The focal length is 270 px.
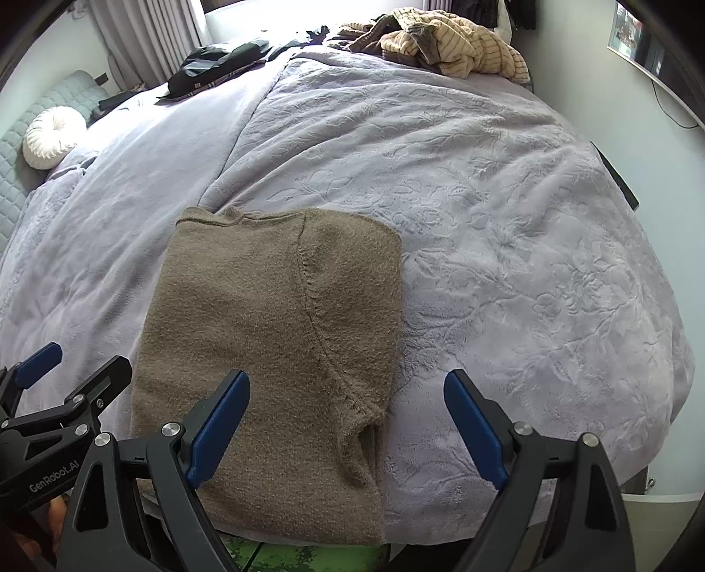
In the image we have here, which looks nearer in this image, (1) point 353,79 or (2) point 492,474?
(2) point 492,474

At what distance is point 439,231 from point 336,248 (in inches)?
4.94

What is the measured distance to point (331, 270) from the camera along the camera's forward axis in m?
0.200

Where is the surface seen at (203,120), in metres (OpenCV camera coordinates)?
(-0.304, -0.383, 0.425)

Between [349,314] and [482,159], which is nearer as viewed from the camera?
[349,314]

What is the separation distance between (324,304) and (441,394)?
0.107 m

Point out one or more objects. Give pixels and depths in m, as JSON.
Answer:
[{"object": "brown sweater", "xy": [282, 348], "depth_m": 0.180}, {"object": "bed", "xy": [529, 247], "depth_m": 0.246}]

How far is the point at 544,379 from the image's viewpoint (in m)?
0.173

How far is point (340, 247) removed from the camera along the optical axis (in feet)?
0.689

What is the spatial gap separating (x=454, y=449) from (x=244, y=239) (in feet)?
0.838

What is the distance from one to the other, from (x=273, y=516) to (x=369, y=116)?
0.499 metres

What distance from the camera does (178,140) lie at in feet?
1.305

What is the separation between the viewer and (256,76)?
1.704 feet

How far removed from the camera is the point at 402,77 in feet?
1.394

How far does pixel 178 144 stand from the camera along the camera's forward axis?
1.286 ft

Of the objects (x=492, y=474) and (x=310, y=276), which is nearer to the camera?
(x=492, y=474)

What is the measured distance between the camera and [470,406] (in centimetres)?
8.6

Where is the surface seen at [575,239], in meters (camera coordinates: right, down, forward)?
(0.279, -0.074, 0.235)
